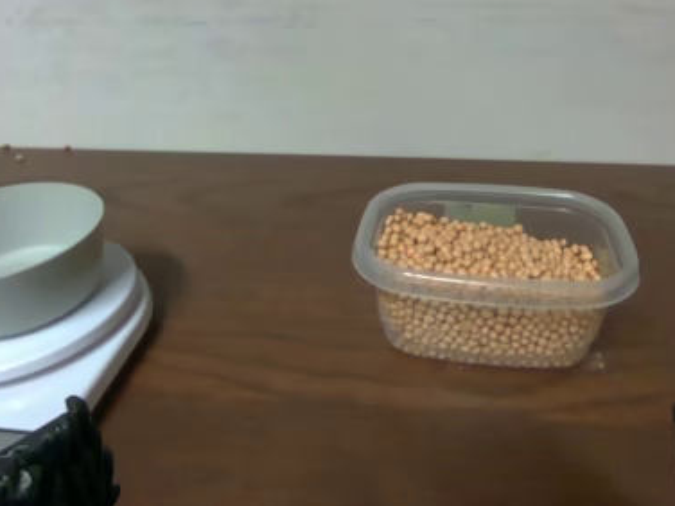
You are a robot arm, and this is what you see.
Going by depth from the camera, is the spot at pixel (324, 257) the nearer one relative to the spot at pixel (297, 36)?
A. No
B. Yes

B

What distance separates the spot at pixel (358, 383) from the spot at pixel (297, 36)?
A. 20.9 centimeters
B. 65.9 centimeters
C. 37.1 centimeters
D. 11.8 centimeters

C

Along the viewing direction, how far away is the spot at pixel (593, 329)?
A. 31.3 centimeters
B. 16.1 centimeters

A

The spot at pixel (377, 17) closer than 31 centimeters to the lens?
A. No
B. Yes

A

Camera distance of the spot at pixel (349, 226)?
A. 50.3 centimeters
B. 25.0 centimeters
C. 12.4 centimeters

A

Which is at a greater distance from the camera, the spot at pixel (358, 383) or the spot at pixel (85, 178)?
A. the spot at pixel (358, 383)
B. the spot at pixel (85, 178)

B

